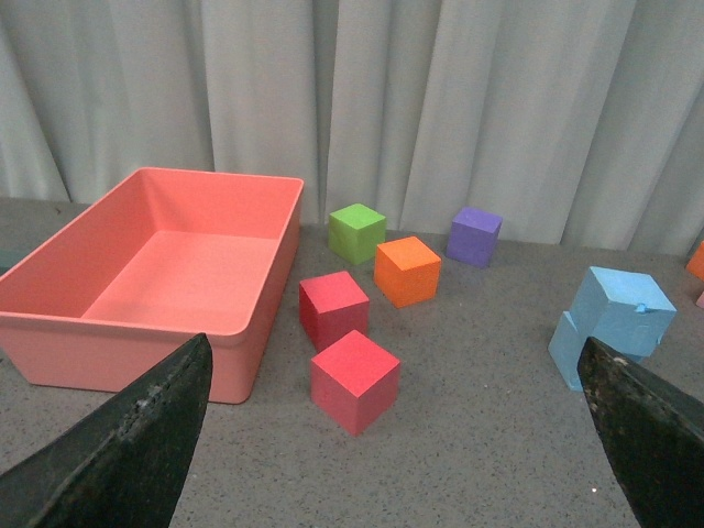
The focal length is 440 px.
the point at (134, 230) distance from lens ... 619 millimeters
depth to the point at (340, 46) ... 568 millimeters
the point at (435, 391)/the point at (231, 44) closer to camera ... the point at (435, 391)
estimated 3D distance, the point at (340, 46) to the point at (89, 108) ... 413 millimeters
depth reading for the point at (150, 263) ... 610 millimeters
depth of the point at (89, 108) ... 681 millimeters
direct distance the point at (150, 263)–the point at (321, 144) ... 309 millimeters
